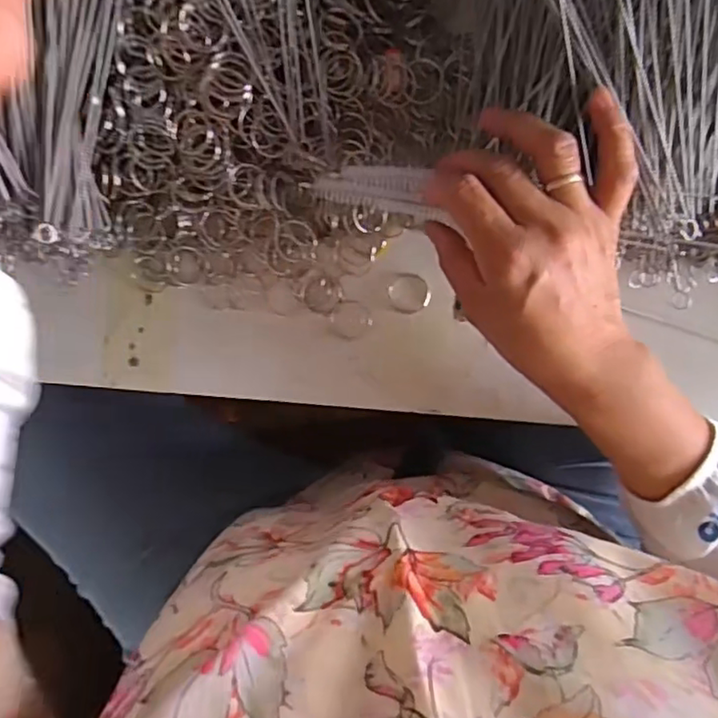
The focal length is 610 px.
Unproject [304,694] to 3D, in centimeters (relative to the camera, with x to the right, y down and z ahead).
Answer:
(-1.7, 10.7, 20.3)

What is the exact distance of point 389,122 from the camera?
0.36 meters

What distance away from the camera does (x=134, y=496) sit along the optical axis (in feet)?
1.61

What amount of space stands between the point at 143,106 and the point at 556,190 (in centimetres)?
23.5

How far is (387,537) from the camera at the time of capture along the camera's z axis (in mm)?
264

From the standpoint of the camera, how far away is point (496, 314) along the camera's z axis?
294mm

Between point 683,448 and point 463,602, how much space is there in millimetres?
141

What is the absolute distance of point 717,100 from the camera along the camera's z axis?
0.27 metres

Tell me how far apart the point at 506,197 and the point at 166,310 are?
0.743 ft

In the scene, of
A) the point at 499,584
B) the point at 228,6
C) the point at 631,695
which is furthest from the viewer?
the point at 228,6

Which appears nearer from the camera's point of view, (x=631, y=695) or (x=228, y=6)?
(x=631, y=695)

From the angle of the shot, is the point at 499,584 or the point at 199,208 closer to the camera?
the point at 499,584

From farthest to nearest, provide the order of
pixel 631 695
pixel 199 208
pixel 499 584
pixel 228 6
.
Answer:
pixel 199 208 → pixel 228 6 → pixel 499 584 → pixel 631 695

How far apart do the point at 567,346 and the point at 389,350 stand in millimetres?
123

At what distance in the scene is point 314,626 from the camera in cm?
22.3

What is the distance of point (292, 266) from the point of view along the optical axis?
1.218 ft

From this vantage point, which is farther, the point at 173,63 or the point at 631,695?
the point at 173,63

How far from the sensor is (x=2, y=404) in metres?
0.26

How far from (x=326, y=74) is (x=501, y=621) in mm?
292

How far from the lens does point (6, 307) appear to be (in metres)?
0.24

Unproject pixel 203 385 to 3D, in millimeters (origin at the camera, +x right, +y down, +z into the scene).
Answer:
(-98, 16, 393)

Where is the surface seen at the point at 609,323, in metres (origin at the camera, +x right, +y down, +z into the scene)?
(0.121, -0.017, 0.290)

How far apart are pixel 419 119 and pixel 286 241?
10.8 centimetres
